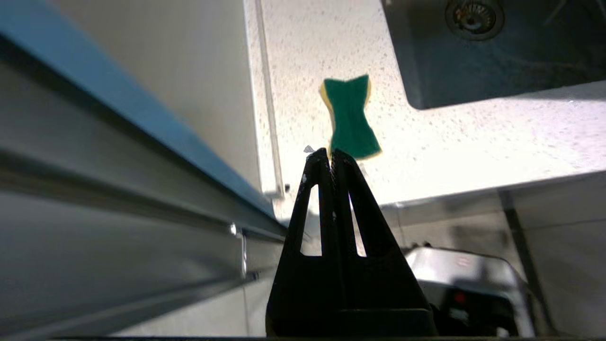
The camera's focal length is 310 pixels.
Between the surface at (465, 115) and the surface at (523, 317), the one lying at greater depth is the surface at (523, 317).
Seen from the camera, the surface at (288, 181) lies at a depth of 34.2 centimeters.
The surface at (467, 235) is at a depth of 104.5 centimeters.
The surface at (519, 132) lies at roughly 32.9 centimeters from the camera.
